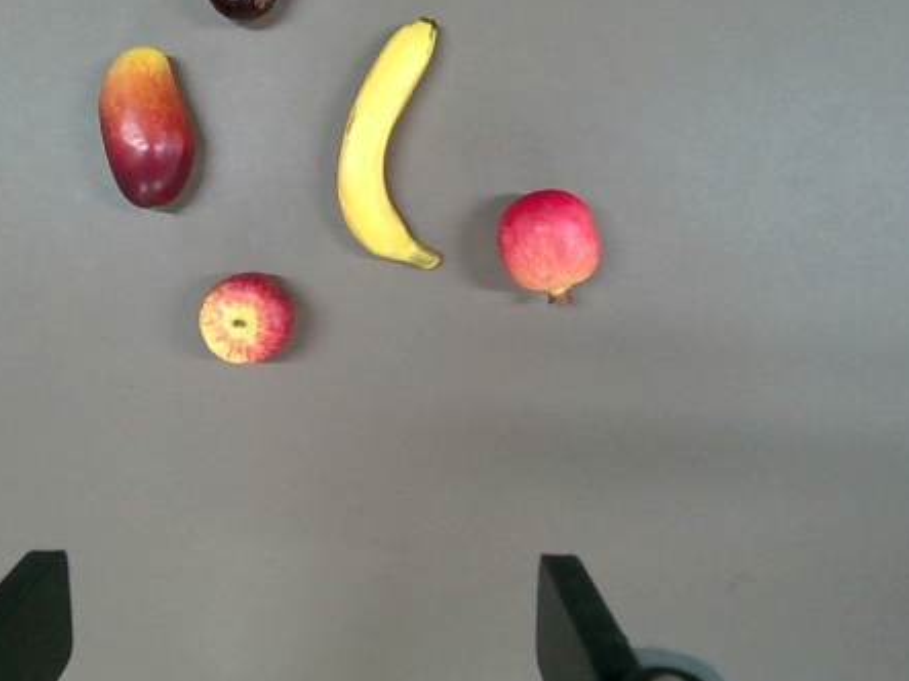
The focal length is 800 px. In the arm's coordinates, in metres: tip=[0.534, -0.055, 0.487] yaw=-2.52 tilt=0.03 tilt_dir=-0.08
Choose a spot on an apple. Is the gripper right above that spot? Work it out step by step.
Apple: pixel (249, 312)
Where the gripper would land: (358, 331)
Error right in the picture: about -0.079 m
Error up in the picture: about 0.023 m
Picture right, in the arm's axes = (cos(yaw), sin(yaw)) = (cos(-2.52), sin(-2.52)) = (-0.813, -0.582)
Picture up, in the arm's axes = (-sin(yaw), cos(yaw)) = (0.582, -0.813)
Move = error right * picture right + error up * picture up = -0.079 * (-0.813, -0.582) + 0.023 * (0.582, -0.813) = (0.078, 0.027) m
Goal = tip + move = (0.534, -0.055) + (0.078, 0.027) = (0.612, -0.028) m
Distance to move = sqrt(0.078^2 + 0.027^2) = 0.083 m
Lined up (within 0.02 m)? 0.083 >= 0.02, so no
